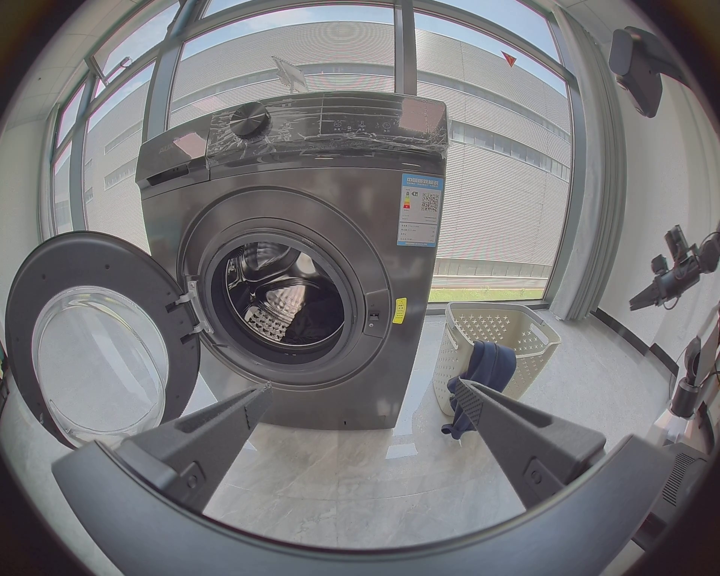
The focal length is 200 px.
Please compare the surface at (467,249) and the garment at (480,375) and say which is nearer to the camera. garment at (480,375)
Could you figure out which of the surface at (511,327) and the surface at (319,193) is farther away? surface at (511,327)
what is distance of the surface at (368,113) to the camera
Give it in cm. Digits only. 21.5
Which is farther out, the surface at (225,252) or the surface at (440,180)? surface at (225,252)
Estimate the true distance between the surface at (467,249) and the garment at (480,375). Give it in cm. Digits only. 93.3
